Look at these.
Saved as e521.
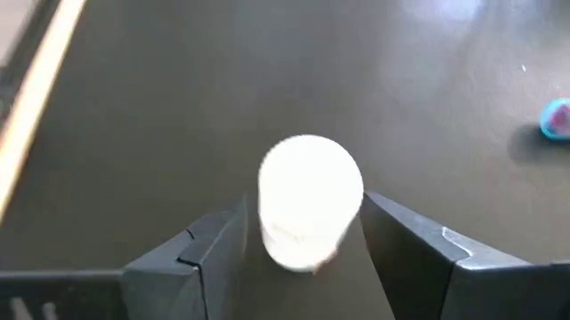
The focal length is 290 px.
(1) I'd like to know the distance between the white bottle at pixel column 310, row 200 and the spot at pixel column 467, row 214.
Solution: It comes to 106 mm.
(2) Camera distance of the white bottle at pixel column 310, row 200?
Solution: About 86 mm from the camera.
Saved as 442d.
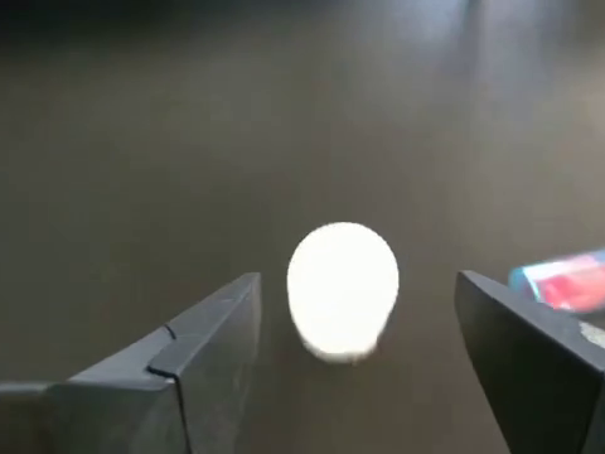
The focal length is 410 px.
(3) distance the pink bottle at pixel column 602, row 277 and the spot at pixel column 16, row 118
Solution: The distance is about 285 mm.
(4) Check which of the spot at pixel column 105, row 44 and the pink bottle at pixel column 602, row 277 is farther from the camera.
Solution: The more distant is the spot at pixel column 105, row 44.
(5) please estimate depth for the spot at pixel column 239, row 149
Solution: That's 206 mm.
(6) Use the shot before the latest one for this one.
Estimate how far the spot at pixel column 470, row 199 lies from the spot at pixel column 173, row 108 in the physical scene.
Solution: roughly 177 mm
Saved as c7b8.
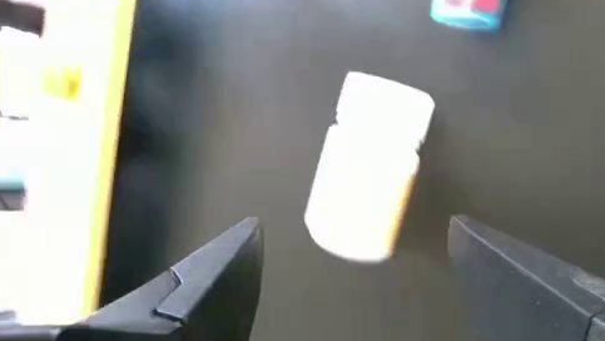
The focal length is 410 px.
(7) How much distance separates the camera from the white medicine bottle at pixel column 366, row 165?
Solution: Roughly 142 mm.
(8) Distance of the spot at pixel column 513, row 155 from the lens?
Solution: I'd estimate 132 mm.
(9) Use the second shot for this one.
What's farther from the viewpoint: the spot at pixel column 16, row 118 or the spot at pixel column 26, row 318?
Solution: The spot at pixel column 16, row 118, it's more distant.
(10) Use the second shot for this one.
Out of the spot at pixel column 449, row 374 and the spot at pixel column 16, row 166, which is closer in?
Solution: Going with the spot at pixel column 449, row 374.
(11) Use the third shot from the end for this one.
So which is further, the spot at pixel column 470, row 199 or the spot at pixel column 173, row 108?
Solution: That's the spot at pixel column 173, row 108.
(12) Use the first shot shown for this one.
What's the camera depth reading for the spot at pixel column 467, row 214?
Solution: The depth is 146 mm.
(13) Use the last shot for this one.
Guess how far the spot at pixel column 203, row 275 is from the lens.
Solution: About 74 mm.
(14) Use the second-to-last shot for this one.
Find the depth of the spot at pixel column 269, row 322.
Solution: About 170 mm.
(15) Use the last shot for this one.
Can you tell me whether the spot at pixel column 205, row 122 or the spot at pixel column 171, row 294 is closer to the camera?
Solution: The spot at pixel column 171, row 294, by the look of it.
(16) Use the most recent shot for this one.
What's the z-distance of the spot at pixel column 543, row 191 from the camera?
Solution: I'd say 124 mm.
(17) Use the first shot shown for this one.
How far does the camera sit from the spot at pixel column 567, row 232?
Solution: Roughly 142 mm.
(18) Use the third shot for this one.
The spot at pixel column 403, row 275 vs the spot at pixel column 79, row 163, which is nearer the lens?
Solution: the spot at pixel column 403, row 275
